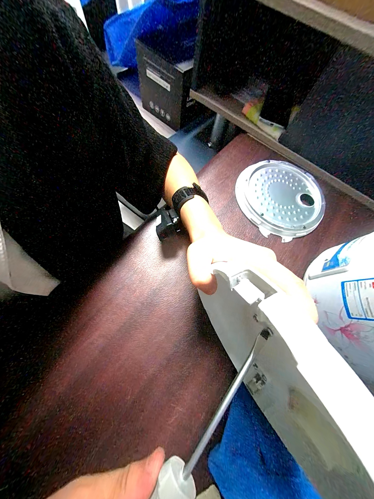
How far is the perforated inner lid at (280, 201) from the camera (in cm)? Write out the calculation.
Opposite edges: (236, 201), (325, 201)
True span ≈ 19.5 cm
Span in the image = 325 - 236 = 89 px
Focal length ≈ 160 px
Distance from the camera = focal length × true span / span in the image = 160 × 19.5 / 89 = 35.1 cm
